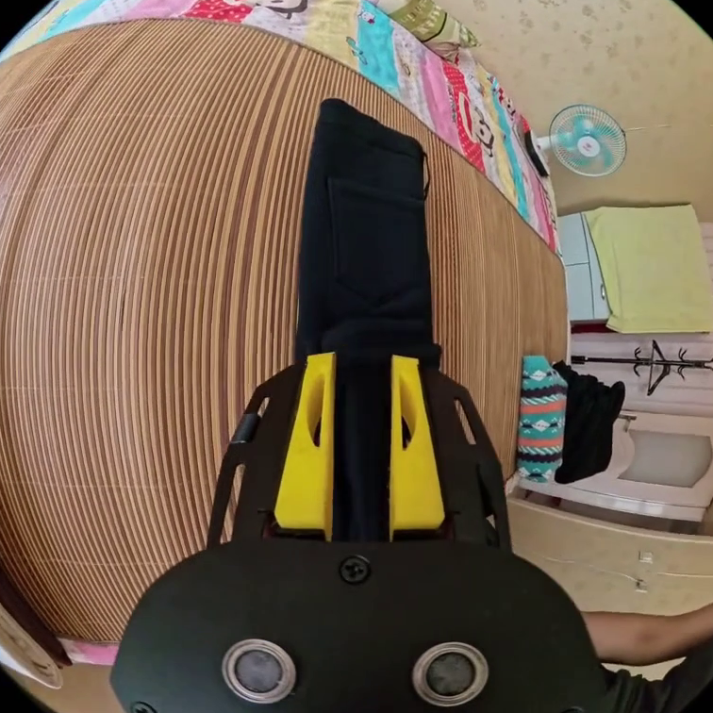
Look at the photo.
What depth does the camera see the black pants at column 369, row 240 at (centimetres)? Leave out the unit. 27.0
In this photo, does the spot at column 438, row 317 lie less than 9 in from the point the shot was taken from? No.
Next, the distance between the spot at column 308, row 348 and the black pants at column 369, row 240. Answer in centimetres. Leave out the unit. 13.1
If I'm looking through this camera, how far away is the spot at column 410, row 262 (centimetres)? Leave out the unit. 30.0
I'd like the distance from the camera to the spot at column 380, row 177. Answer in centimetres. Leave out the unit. 27.0
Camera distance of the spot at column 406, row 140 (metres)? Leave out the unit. 0.285
